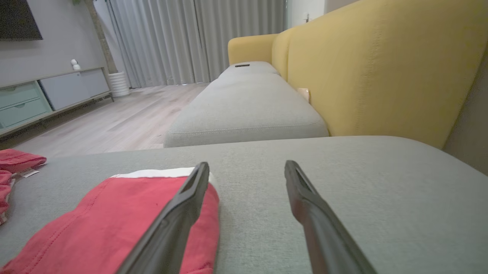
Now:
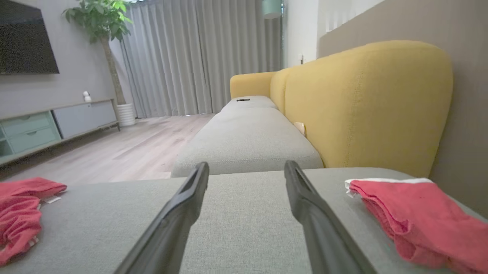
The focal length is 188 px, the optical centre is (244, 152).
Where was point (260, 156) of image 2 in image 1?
[260, 124]
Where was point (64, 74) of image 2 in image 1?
[47, 40]
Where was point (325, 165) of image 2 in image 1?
[330, 133]
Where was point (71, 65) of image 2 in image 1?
[55, 30]
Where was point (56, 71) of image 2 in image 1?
[39, 37]
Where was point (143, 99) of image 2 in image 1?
[135, 67]
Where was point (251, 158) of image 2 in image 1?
[249, 126]
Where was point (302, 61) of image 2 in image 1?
[307, 20]
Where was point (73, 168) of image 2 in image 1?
[67, 140]
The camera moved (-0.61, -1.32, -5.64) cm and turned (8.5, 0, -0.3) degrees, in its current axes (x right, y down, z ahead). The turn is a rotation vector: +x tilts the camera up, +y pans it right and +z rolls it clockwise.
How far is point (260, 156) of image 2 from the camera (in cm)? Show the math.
Match in image 1: (260, 124)
Lens distortion: small
Without the rotation = (260, 124) rotated by (-8.5, 0, 0.3) degrees = (260, 152)
Disparity in y = 152 - 156 = -4 px, too small to triangulate
Depth by eye: about 66.0 cm
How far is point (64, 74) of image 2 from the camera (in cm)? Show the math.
Match in image 1: (47, 40)
Lens distortion: too large to triangulate
Depth by eye: about 232.3 cm
